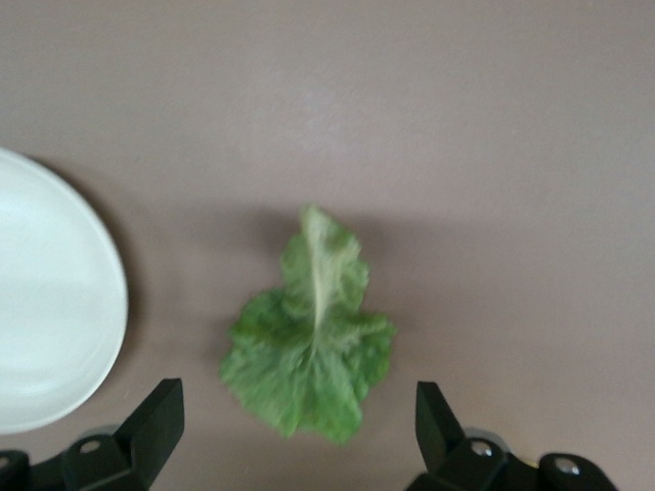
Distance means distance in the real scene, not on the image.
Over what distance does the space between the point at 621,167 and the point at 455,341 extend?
167 mm

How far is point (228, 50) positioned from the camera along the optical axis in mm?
258

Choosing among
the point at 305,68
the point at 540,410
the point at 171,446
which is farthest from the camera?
the point at 540,410

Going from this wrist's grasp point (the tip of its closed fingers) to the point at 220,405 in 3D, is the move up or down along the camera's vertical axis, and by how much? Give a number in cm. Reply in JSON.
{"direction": "down", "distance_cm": 6.2}

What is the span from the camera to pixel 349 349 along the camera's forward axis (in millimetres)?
283

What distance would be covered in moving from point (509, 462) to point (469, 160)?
0.689ft

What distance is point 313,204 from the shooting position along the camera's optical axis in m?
0.276

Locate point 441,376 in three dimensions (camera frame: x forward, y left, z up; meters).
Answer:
(0.298, -0.084, -0.098)

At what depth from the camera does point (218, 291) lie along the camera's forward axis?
0.286 m

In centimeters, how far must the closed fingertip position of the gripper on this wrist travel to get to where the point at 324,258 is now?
11.1

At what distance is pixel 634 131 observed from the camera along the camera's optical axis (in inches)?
10.49

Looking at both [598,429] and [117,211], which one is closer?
[117,211]

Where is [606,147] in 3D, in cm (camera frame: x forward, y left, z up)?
(26.8, -18.9, 6.8)

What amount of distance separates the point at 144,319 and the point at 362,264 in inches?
6.49

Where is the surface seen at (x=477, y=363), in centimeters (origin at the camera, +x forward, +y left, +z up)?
(29.6, -11.1, -8.7)

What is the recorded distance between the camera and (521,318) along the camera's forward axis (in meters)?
0.289

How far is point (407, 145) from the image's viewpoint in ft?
0.880

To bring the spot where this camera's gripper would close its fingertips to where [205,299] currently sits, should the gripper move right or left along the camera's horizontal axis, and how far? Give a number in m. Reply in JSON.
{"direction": "left", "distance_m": 0.080}

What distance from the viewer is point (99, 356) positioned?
27.8cm

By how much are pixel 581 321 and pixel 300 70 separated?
270 mm

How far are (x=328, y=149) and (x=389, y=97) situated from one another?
5.3 centimetres

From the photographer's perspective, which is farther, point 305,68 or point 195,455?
point 195,455

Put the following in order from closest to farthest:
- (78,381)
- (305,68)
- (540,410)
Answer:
(305,68)
(78,381)
(540,410)

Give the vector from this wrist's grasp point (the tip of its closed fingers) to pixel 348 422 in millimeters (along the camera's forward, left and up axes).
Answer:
(121, -24, -67)

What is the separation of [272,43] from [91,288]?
21.0 cm

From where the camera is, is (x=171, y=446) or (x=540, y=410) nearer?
(x=171, y=446)

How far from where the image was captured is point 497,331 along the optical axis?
0.956ft
